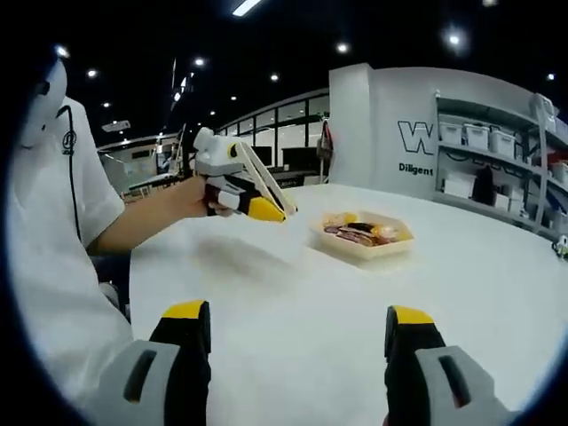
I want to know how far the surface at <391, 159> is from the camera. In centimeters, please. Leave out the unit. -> 228
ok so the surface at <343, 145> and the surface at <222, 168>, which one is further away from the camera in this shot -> surface at <343, 145>
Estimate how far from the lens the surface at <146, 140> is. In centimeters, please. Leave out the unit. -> 343
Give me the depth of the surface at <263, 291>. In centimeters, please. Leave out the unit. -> 22
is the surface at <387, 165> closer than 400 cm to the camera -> yes
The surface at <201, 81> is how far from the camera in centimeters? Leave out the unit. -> 253
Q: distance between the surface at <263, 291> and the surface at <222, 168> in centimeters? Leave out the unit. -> 19
